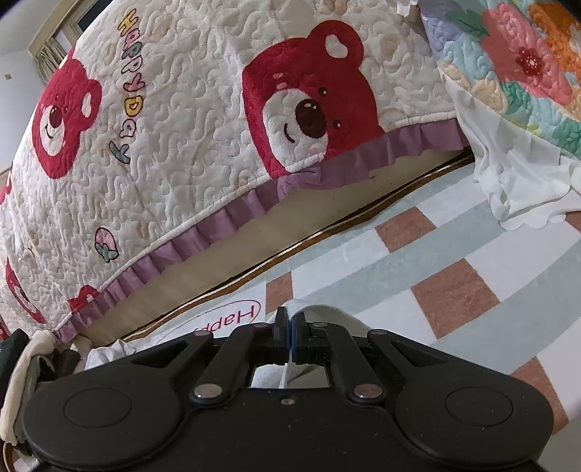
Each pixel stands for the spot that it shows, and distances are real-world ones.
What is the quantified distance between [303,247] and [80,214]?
425 mm

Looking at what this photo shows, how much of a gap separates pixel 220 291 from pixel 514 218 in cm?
47.4

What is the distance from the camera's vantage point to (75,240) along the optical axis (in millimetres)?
428

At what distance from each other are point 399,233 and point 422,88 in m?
0.213

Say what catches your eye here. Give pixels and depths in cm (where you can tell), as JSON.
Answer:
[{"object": "bear quilt", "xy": [203, 120], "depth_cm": 33.7}, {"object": "white shirt", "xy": [320, 313]}, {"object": "flower quilt", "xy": [516, 62]}]

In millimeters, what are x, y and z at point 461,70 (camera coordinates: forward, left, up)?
(230, -221, 224)

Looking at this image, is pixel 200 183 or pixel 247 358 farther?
pixel 200 183

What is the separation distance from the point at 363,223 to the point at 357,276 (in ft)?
0.353

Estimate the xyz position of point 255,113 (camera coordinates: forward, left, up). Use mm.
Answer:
(315, 39, 175)

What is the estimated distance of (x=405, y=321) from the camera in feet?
0.779

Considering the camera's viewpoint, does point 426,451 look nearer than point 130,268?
Yes

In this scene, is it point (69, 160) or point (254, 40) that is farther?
point (69, 160)

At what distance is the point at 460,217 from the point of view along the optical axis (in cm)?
28.3

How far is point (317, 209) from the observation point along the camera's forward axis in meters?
0.418

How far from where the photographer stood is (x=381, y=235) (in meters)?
0.352

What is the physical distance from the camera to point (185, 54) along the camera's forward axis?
0.928ft

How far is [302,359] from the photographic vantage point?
0.095 metres

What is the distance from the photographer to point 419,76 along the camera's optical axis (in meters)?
0.285
